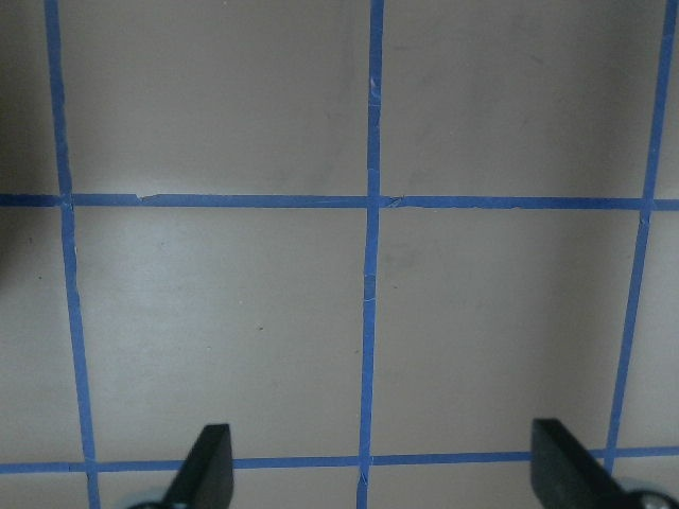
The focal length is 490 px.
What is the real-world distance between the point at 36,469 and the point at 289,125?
390 mm

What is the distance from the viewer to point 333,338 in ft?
1.464

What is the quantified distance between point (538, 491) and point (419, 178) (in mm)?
311

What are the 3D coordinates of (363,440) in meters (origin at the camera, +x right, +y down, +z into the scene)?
(0.021, 0.177, 0.469)

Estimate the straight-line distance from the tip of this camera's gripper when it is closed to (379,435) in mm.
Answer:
330

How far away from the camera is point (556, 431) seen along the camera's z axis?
5.28 inches

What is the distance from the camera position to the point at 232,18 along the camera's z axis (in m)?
0.386

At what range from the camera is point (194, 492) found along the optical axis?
111 millimetres

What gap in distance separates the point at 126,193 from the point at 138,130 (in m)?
0.052

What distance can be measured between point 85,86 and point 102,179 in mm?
74

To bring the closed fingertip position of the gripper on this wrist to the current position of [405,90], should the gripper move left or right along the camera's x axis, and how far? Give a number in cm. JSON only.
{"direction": "right", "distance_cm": 4.1}

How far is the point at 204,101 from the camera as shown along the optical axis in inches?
15.66

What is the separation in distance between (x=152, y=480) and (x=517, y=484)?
0.354 meters

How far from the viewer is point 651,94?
418 mm

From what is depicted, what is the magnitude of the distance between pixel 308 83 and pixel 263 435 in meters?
0.317

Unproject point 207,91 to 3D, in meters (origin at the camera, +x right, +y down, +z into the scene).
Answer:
(-0.108, -0.131, 0.396)

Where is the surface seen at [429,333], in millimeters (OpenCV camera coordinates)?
(80, 72, 451)

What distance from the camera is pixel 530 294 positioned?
44.9 cm

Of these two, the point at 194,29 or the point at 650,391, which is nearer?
the point at 194,29

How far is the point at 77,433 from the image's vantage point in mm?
448

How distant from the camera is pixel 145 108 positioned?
1.299 ft

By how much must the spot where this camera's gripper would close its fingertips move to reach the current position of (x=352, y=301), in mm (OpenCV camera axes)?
(-2, -16, 280)

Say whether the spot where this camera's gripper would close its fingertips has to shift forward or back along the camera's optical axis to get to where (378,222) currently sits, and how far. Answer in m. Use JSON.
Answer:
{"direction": "forward", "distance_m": 0.267}
